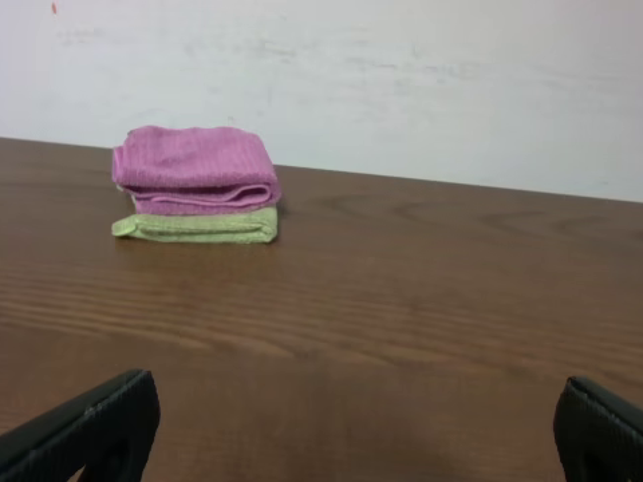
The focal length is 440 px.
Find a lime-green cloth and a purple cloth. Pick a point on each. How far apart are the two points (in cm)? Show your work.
Lime-green cloth: at (245, 228), depth ~ 43.8 cm
Purple cloth: at (194, 172), depth ~ 42.9 cm
Difference in the image plane ~ 7.3 cm
Depth difference = 43.8 - 42.9 = 0.9 cm
Distance = sqrt(difference in the image plane**2 + depth difference**2) = sqrt(7.3**2 + 0.9**2) = 7.4 cm
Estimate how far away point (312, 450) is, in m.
0.264
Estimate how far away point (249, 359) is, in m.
0.318
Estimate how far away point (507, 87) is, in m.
0.580
